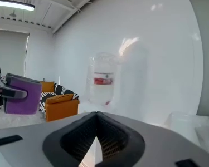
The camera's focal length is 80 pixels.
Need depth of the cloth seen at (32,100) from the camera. Looks like 219 mm.
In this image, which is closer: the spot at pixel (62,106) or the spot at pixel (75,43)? The closer one is the spot at pixel (62,106).
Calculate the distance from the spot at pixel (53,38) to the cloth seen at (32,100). Somewhere around 3876 mm.
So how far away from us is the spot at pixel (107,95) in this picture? Estimated at 751 mm.
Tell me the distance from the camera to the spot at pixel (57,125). I'd estimate 77 mm.
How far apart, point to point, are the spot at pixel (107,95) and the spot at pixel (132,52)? approx 610 mm
